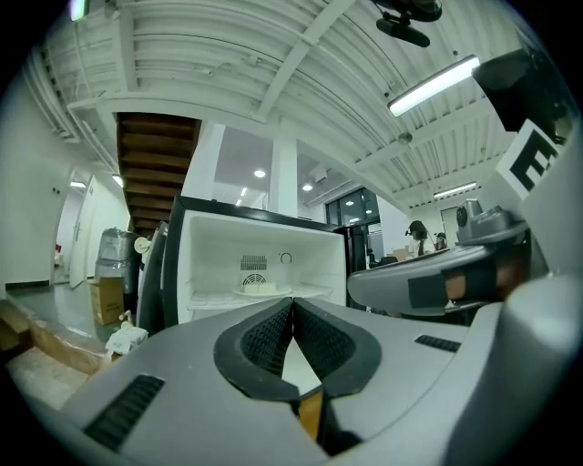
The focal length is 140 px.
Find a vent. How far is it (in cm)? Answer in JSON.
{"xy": [250, 262], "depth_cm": 45.3}
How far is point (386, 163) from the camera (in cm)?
246.2
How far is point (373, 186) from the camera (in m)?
2.914
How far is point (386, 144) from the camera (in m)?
1.961
